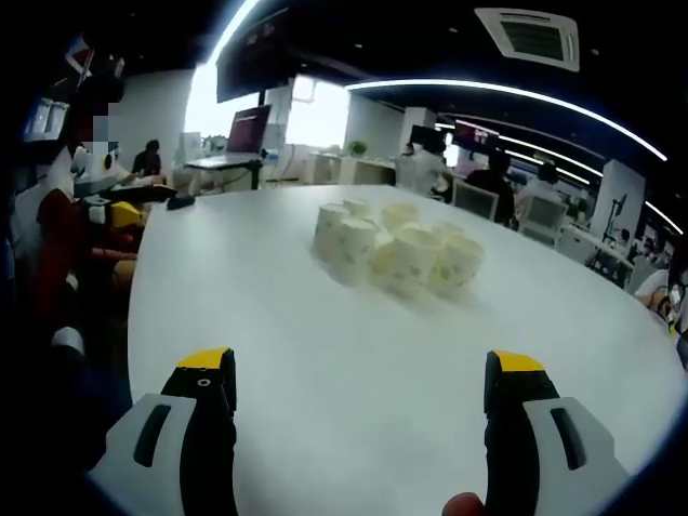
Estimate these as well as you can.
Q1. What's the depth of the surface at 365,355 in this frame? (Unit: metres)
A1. It's roughly 0.214 metres from the lens.

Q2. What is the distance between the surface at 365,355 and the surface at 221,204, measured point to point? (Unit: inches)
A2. 23.7 inches

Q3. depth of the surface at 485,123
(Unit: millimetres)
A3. Maybe 4102 millimetres.

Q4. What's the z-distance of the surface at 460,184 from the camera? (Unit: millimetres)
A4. Around 1767 millimetres.

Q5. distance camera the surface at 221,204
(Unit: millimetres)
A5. Looks like 600 millimetres.

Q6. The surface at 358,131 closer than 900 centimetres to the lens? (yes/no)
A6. Yes.

